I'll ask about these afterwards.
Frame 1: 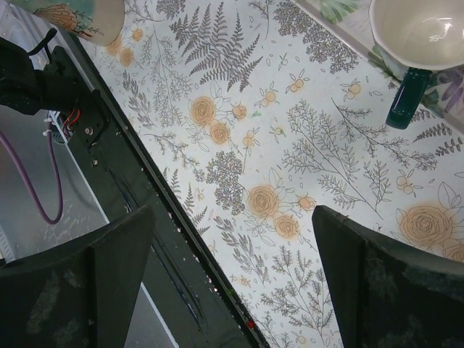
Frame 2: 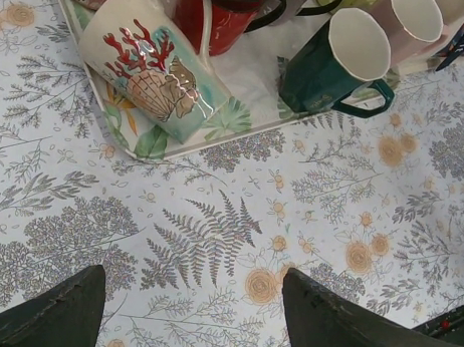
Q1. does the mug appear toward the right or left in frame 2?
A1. right

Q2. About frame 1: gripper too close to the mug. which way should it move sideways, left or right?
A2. left

